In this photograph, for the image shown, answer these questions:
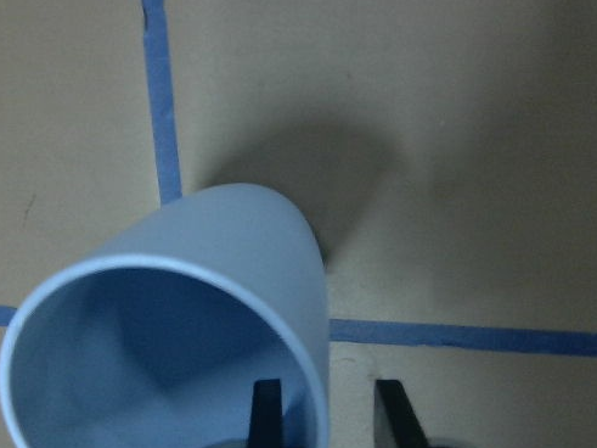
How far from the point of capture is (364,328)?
227mm

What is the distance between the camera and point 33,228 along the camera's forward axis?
0.244 meters

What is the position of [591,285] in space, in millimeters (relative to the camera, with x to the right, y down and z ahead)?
(105, 22, 205)

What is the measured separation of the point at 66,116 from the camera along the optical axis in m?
0.226

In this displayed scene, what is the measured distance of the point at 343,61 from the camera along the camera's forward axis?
200mm

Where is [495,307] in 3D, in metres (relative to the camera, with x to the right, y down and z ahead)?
(0.074, 0.031, 0.214)

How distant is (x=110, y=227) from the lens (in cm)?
23.7

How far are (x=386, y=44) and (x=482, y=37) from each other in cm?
3.2

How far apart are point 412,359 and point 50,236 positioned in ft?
0.532

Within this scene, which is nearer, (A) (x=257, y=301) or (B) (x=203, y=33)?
(A) (x=257, y=301)

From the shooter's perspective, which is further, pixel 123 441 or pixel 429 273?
pixel 429 273

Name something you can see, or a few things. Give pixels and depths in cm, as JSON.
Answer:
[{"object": "blue cup", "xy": [182, 332], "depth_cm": 20.2}]

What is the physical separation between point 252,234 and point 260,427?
0.158 feet

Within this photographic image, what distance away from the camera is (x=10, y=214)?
24.5cm

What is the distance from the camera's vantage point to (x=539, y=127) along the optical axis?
19.4 cm

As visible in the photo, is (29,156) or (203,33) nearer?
(203,33)

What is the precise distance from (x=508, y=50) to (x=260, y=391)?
135 millimetres

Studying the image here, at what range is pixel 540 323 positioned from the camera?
0.698ft
